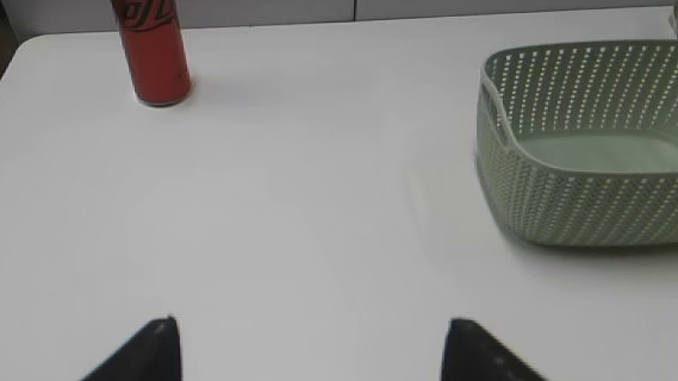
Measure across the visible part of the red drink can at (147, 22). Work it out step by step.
True size ≈ 5.1 cm
Edge pixels: (120, 29), (176, 15)
Apparent size = sqrt((176 - 120)^2 + (29 - 15)^2) = 58 px
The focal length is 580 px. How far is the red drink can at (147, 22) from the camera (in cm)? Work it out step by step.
Distance from the camera = focal length * true size / apparent size = 580 * 5.1 / 58 = 51.0 cm
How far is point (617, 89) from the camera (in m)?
0.496
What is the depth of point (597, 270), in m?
0.445
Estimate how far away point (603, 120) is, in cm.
51.6
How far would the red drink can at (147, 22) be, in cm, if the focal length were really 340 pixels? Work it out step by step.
Distance from the camera = focal length * true size / apparent size = 340 * 5.1 / 58 = 29.9 cm
